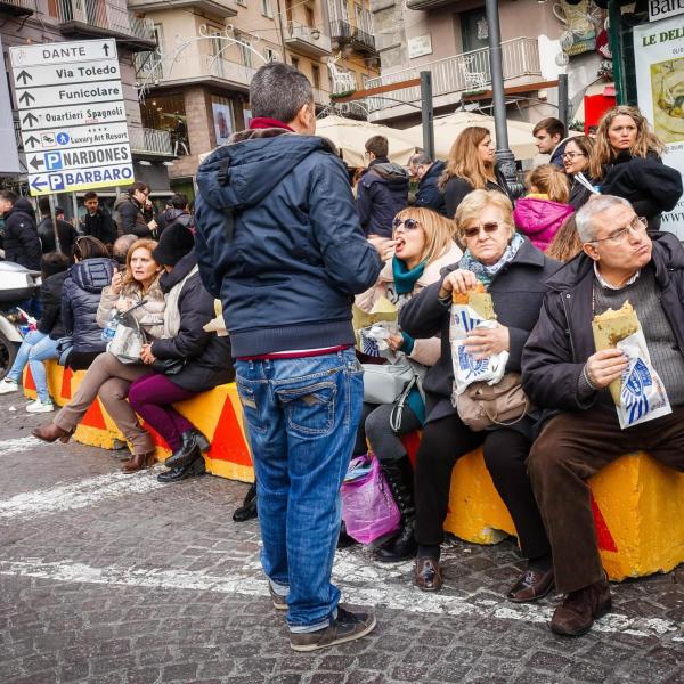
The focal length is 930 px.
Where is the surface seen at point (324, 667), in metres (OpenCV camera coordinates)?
(-0.06, 1.16, 3.30)

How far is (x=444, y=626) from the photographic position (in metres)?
3.53

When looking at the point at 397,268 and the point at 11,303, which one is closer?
the point at 397,268

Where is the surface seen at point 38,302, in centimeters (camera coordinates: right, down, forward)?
(-398, -52, 1215)

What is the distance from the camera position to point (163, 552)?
185 inches

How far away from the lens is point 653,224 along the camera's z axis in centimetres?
555

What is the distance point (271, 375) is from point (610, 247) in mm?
1432

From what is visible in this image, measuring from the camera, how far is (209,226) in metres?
3.37

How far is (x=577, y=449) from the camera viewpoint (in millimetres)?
3586

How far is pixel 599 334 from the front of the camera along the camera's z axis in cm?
342

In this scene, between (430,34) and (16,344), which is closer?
(16,344)

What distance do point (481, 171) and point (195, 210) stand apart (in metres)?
3.77

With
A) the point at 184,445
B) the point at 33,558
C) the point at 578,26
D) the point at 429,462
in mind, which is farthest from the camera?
the point at 578,26

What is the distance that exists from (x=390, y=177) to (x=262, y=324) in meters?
5.17

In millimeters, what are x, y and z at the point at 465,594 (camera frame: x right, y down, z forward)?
(512, 1044, 3832)

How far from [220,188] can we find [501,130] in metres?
5.66

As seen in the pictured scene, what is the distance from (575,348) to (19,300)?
8.66m

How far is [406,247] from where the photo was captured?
455 cm

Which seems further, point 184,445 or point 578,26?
point 578,26

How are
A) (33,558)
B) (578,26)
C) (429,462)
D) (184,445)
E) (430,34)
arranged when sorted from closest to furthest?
(429,462), (33,558), (184,445), (578,26), (430,34)

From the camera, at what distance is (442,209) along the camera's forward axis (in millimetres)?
7703

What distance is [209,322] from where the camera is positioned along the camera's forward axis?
5922 mm

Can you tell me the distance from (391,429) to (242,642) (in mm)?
1269
